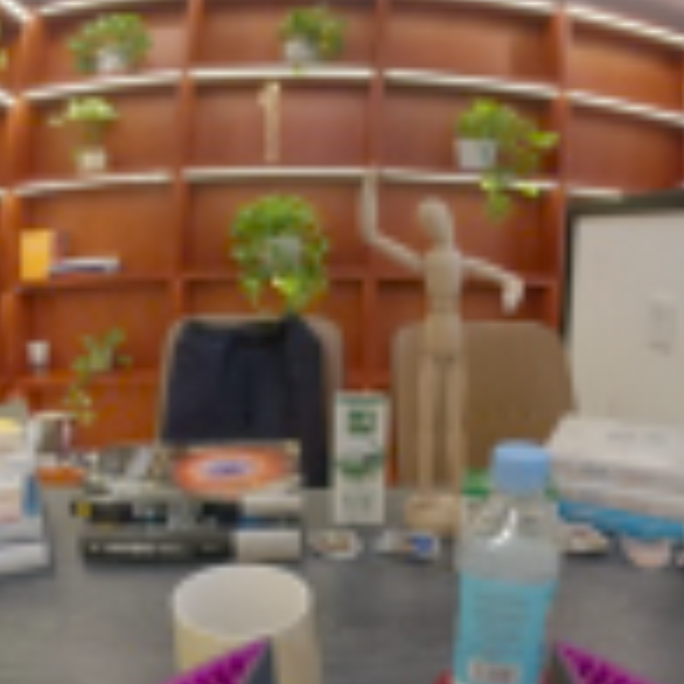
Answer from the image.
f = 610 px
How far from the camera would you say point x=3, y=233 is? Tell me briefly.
Point x=3, y=233 sits about 2.38 m away.
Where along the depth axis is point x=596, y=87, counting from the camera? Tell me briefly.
Around 2.53 m.
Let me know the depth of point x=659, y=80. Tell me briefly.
The depth is 2.53 m.
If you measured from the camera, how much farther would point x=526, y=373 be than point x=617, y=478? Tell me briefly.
by 0.70 m
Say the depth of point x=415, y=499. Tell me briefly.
0.61 m from the camera.
